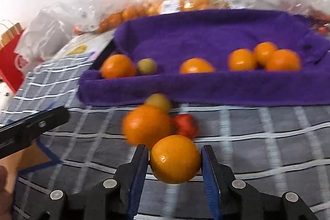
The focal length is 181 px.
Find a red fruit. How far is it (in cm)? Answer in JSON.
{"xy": [186, 126], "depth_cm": 15.3}
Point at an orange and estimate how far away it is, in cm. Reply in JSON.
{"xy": [175, 159], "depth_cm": 10.0}
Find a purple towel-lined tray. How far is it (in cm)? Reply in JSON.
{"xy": [212, 92], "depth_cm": 17.6}
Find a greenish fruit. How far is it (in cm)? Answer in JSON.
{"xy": [147, 66], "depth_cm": 22.5}
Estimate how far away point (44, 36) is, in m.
0.464
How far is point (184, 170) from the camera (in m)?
0.101
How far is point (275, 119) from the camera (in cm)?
15.9
